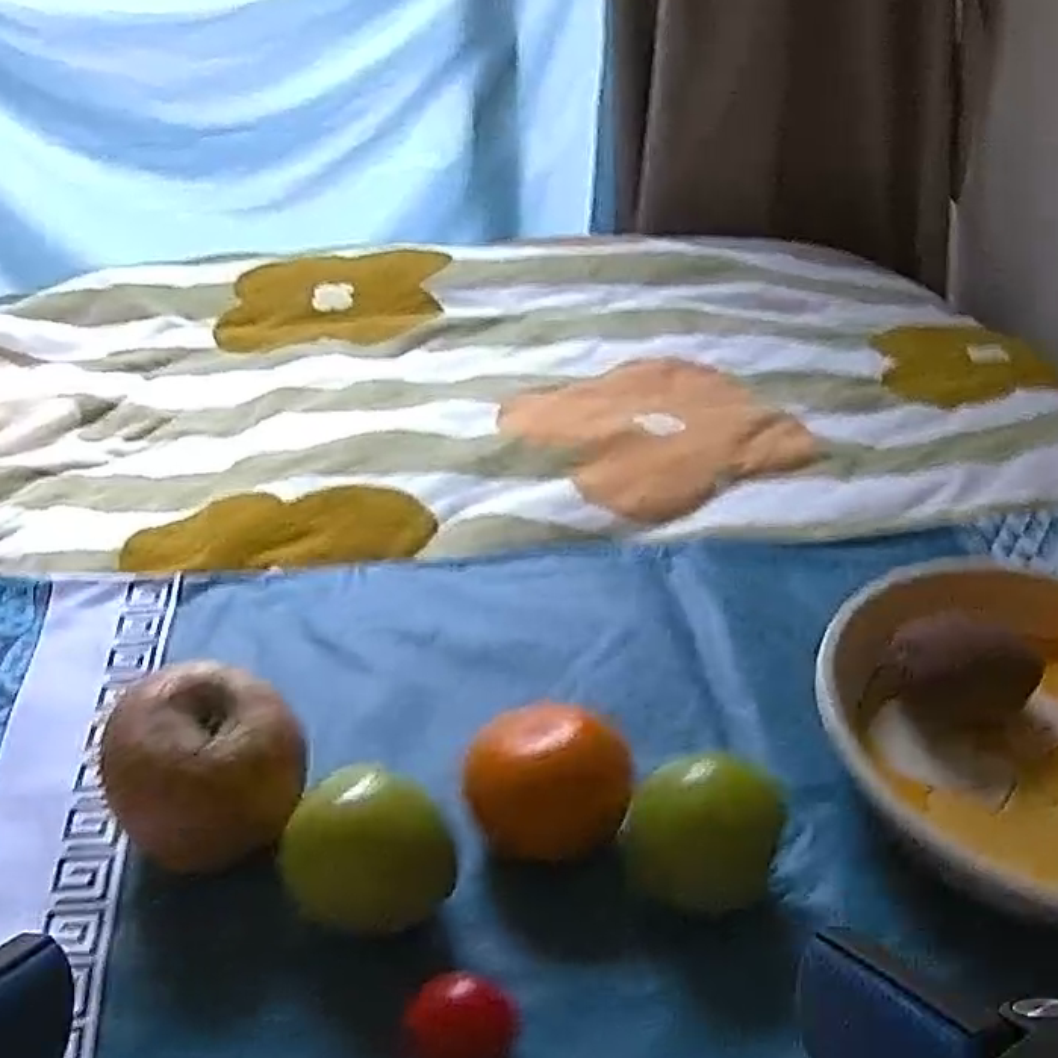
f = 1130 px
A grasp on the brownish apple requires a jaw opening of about 70 mm.
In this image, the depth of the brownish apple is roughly 358 mm.
